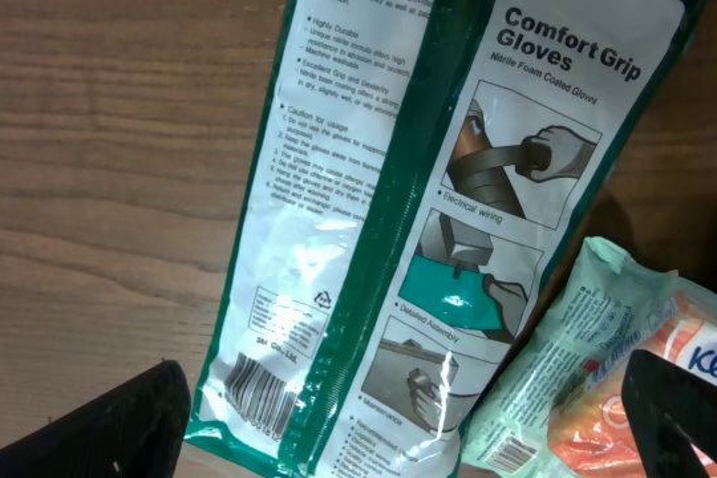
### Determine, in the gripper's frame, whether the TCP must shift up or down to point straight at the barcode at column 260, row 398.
down

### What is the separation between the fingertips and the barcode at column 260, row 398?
around 0.131m

